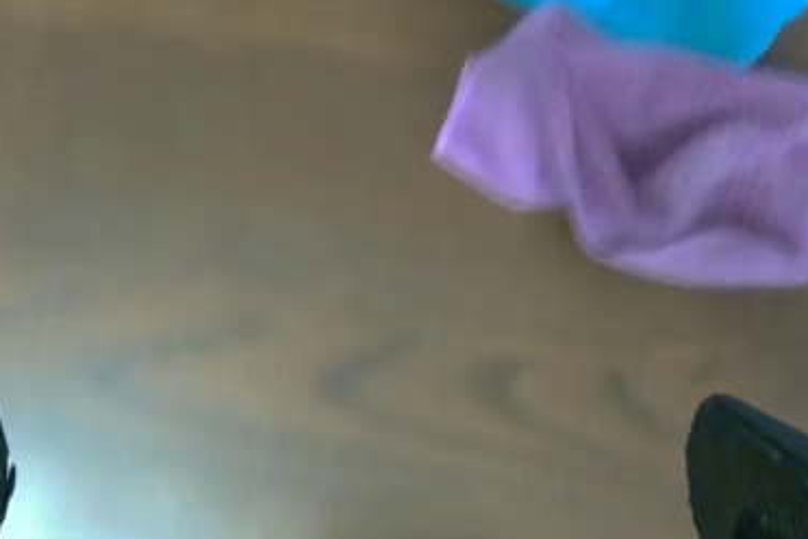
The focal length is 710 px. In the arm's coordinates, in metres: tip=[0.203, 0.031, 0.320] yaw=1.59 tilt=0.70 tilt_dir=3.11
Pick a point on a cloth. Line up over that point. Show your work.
Cloth: pixel (683, 153)
Going straight down, the gripper lands at: (315, 407)
Error right in the picture ~ 0.220 m
Error up in the picture ~ 0.150 m
Picture right, in the arm's axes = (cos(yaw), sin(yaw)) = (cos(1.59), sin(1.59)) = (-0.019, 1.000)
Picture up, in the arm's axes = (-sin(yaw), cos(yaw)) = (-1.000, -0.019)
Move = error right * picture right + error up * picture up = 0.220 * (-0.019, 1.000) + 0.150 * (-1.000, -0.019) = (-0.154, 0.217) m
Goal = tip + move = (0.203, 0.031) + (-0.154, 0.217) = (0.049, 0.248) m
Length of the move = sqrt((-0.154)**2 + 0.217**2) = 0.266 m
Already lined up (within 0.02 m)? 0.266 >= 0.02, so no
